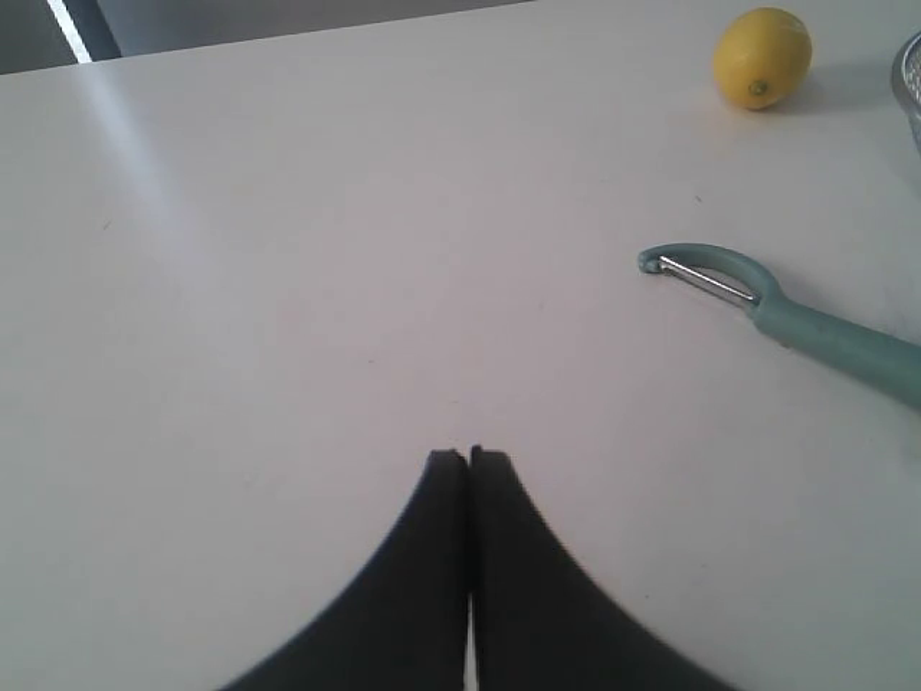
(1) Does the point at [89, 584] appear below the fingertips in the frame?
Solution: Yes
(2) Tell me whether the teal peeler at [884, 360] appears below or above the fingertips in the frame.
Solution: Above
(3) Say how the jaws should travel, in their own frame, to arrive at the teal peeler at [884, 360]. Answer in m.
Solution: Right 0.16m, down 0.04m, forward 0.15m
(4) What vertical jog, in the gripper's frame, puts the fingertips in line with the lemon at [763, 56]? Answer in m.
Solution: Up 0.07m
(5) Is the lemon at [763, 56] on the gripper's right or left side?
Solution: Right
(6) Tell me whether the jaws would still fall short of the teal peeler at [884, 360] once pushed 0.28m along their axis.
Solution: No
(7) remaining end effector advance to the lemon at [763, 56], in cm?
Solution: 35cm
